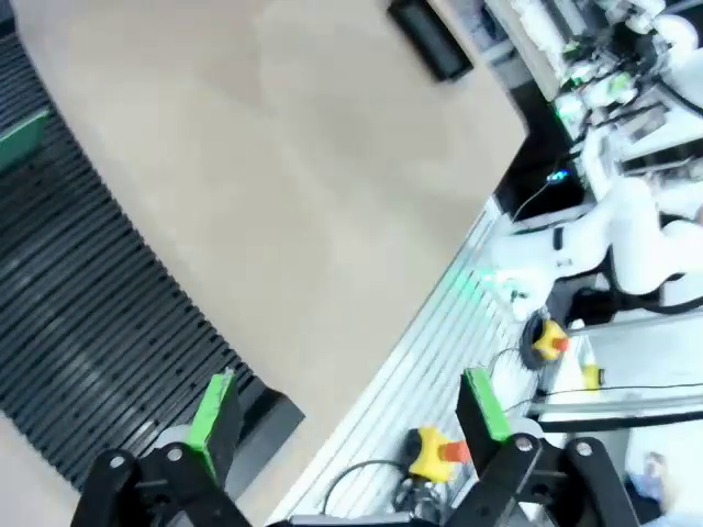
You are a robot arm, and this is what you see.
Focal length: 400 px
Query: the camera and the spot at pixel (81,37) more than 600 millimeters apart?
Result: Nope.
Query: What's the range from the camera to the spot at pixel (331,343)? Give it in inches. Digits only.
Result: 16.1
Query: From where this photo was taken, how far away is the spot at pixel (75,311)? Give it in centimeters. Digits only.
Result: 24.2
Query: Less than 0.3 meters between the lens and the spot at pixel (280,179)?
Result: Nope.
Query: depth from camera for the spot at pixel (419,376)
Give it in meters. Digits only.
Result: 0.700
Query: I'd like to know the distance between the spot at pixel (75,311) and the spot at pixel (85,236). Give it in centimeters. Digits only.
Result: 5.7
